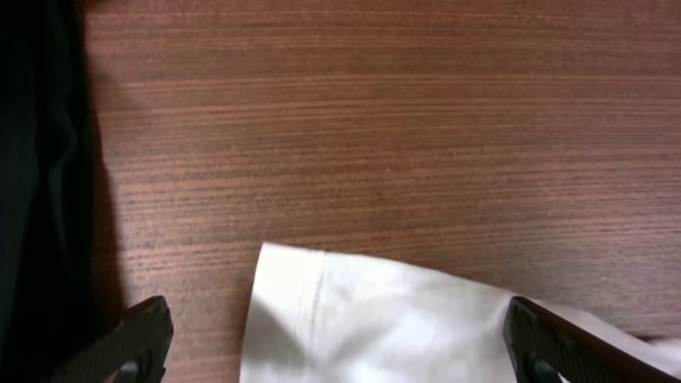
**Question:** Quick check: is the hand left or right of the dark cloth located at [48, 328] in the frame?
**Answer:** right

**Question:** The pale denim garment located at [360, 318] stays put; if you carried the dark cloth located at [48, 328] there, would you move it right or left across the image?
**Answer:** right

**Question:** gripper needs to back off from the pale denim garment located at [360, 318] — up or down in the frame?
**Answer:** up

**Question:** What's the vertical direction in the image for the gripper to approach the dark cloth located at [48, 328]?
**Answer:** down

